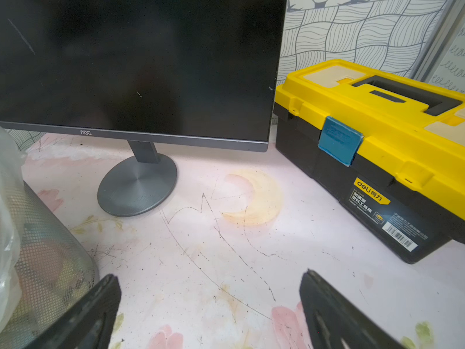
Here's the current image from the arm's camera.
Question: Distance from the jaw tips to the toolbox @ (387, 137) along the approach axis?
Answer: 7.6 inches from the fingertips.

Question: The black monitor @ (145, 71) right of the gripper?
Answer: No

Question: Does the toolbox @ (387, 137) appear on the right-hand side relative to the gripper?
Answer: Yes

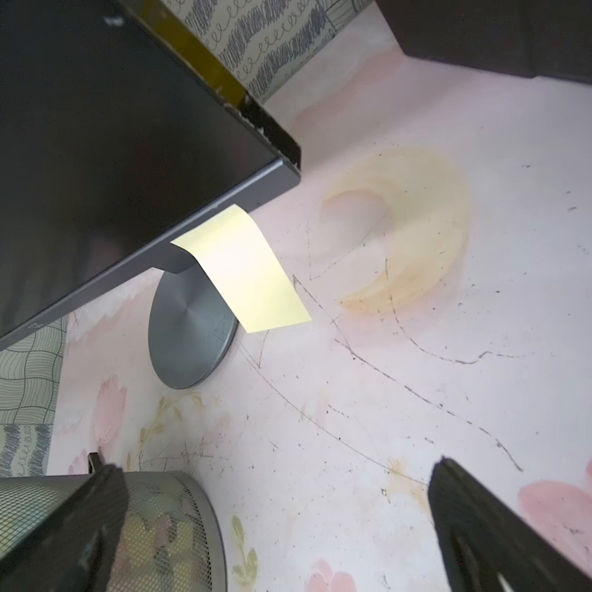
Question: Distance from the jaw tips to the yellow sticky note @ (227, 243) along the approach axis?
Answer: 4.8 inches from the fingertips.

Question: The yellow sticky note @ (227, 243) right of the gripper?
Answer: No

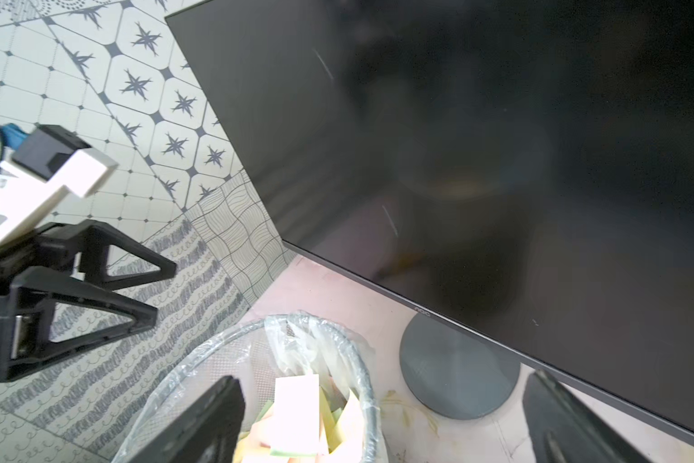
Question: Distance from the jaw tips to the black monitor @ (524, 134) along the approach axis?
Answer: 5.1 inches from the fingertips.

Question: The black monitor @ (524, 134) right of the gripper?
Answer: Yes

